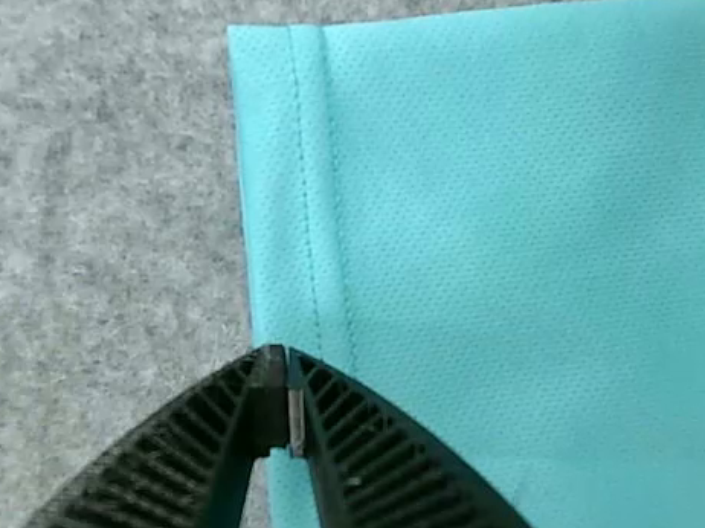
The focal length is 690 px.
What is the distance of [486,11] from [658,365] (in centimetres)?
8.0

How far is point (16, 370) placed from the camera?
0.464 feet

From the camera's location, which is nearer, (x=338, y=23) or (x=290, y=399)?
(x=290, y=399)

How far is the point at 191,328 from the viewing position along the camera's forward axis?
0.474ft

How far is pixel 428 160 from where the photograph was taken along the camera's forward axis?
0.141 m

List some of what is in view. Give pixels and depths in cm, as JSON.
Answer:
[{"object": "stitched hem", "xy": [301, 200], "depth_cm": 13.7}]

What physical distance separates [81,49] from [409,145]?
7.2cm

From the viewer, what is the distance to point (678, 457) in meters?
0.142

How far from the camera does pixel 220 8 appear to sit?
146 mm

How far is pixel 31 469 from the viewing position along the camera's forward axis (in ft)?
0.465

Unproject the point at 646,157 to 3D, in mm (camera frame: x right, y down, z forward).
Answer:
(59, -21, 144)

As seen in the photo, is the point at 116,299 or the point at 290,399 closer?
the point at 290,399

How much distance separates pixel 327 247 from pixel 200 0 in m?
0.060

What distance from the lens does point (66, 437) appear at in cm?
14.2

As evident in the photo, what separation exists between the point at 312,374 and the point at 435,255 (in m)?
0.039

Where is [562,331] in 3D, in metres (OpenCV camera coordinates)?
(0.042, 0.014, 0.142)

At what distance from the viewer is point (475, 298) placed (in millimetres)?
141

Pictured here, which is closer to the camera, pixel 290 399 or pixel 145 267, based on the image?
pixel 290 399
